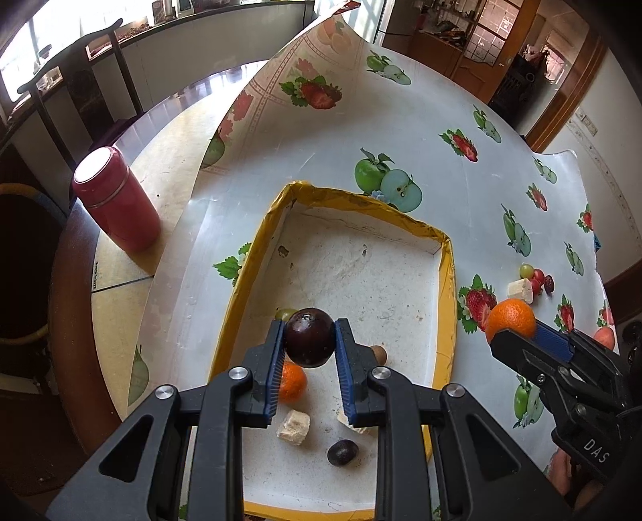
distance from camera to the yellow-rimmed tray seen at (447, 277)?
Approximately 0.225 m.

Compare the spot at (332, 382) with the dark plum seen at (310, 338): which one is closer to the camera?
The dark plum seen at (310, 338).

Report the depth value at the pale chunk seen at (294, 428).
Approximately 0.157 m.

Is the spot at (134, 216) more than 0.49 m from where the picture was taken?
No.

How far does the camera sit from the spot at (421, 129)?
Approximately 0.309 m.

